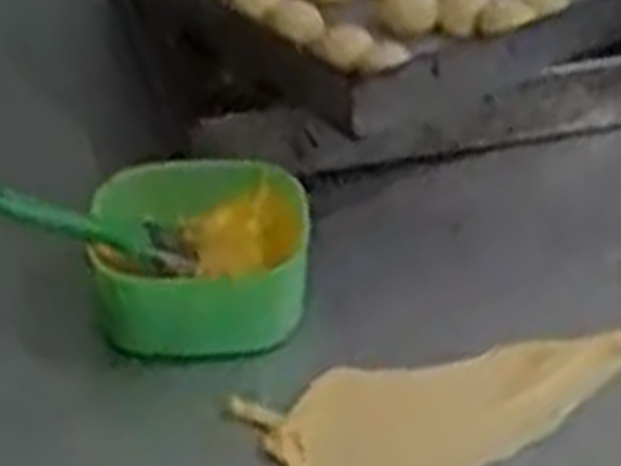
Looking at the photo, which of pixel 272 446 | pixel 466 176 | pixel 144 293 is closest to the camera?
pixel 272 446

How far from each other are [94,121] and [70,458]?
1.556 feet

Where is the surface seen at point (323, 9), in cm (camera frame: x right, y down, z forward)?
(1.1, -17.8, 122.6)

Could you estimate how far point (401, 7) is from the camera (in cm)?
122.0

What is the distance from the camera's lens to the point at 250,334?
3.177 ft

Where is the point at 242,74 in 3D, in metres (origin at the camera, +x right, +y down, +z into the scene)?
(-0.056, -0.130, 1.268)

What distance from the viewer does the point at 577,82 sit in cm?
113.3

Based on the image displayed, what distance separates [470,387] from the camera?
2.956 ft

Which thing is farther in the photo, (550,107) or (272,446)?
(550,107)

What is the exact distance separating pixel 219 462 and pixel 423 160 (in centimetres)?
30.7

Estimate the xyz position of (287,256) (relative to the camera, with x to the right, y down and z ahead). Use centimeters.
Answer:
(-1.5, 1.5, 99.0)

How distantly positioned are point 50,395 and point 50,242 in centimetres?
10.0

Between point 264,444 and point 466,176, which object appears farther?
point 466,176

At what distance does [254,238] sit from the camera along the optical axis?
1.028 metres

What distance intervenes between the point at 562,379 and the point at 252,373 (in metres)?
0.193

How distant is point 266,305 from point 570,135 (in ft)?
0.969

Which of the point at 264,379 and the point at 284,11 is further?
the point at 284,11

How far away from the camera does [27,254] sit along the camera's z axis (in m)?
1.017

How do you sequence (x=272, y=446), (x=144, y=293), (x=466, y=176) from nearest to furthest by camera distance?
(x=272, y=446), (x=144, y=293), (x=466, y=176)

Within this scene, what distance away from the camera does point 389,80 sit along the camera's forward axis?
1052mm

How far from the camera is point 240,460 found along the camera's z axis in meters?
0.887

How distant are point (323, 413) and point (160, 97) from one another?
0.521 meters

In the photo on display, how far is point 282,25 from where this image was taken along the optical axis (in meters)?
1.184
